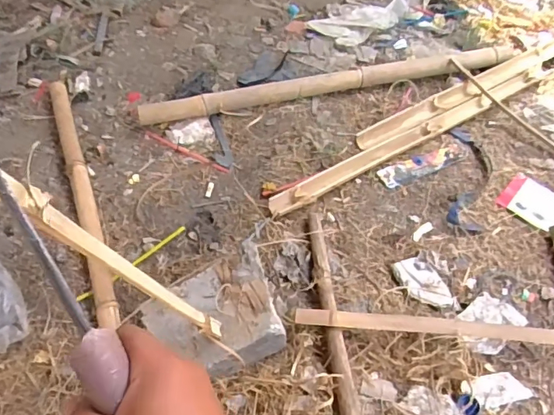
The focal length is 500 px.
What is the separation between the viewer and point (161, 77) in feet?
3.970

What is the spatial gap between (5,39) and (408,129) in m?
1.105

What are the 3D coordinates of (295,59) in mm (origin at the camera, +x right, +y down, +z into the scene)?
(45, -374, 1254)

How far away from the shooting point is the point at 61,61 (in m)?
1.232

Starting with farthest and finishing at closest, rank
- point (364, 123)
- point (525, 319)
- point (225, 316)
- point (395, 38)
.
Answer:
point (395, 38) → point (364, 123) → point (525, 319) → point (225, 316)

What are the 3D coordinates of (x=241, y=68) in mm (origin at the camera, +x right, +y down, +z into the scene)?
(-88, -345, 1223)

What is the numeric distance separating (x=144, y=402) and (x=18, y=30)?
1.427 m

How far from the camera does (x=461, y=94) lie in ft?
3.808

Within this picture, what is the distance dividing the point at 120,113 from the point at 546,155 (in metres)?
0.952

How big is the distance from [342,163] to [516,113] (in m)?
0.439

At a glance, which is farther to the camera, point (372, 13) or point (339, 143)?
point (372, 13)

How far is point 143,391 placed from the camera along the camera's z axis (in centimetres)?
26.5

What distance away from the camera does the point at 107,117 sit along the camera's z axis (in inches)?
44.81

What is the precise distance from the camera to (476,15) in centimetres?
138.4

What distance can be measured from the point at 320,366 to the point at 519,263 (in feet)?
1.368

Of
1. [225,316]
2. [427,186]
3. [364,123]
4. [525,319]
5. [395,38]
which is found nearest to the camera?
[225,316]

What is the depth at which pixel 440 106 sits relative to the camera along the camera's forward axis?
1.133 meters

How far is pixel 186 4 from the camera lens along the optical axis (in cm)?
139.5

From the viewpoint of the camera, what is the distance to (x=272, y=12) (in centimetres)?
138.8

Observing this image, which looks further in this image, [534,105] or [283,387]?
[534,105]

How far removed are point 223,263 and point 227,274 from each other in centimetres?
2.2

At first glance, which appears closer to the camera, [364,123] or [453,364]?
[453,364]

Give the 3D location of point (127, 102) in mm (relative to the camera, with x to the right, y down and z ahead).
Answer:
(-356, -250, 1162)
